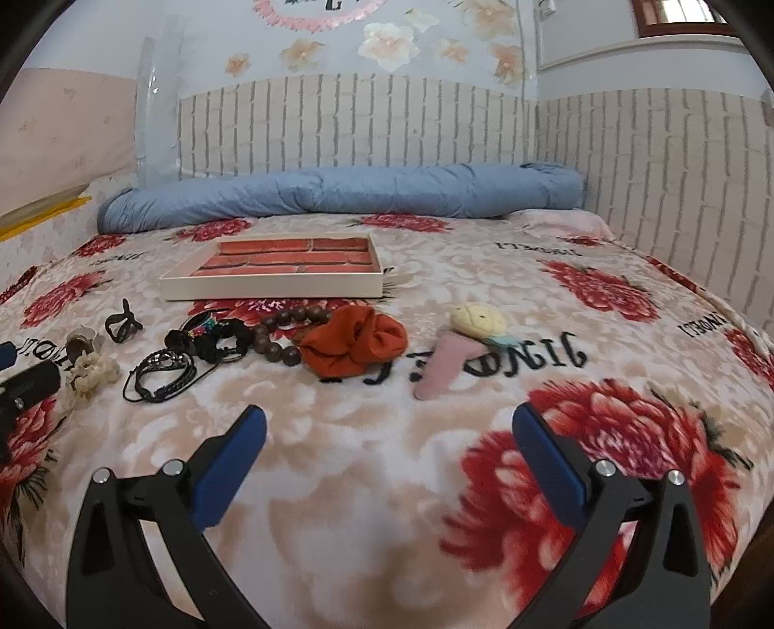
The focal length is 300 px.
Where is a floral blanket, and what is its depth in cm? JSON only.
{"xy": [380, 507], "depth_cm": 14.3}
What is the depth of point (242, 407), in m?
0.20
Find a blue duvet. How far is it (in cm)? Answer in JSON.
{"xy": [460, 190], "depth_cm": 92.8}
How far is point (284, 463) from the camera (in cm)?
16.2
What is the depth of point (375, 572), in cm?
10.7
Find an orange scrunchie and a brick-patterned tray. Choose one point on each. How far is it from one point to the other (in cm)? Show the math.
Orange scrunchie: at (358, 337), depth ≈ 22.3 cm
Brick-patterned tray: at (272, 265), depth ≈ 48.5 cm
Gap across the image ≈ 20.7 cm
Depth gap = 48.5 - 22.3 = 26.2 cm
Total distance = √(gap across the image² + depth gap²) = √(20.7² + 26.2²) = 33.4 cm
